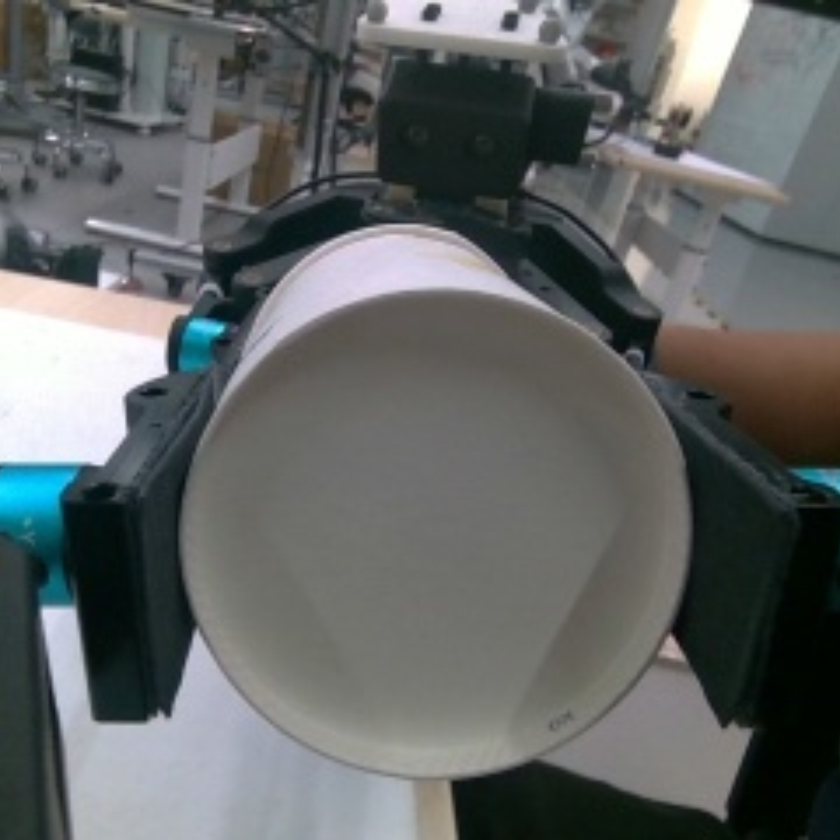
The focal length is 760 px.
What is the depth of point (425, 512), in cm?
8.3
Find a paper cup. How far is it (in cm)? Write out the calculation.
Pixel: (435, 516)
Edge pixels: (231, 379), (636, 680)
Span in pixels = √((636 − 231)² + (680 − 379)²) = 505 px
Physical span ≈ 5.5 cm
Depth = focal length × physical span ÷ span in pixels = 760 × 5.5 ÷ 505 = 8.3 cm
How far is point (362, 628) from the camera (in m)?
0.085
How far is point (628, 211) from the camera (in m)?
3.363
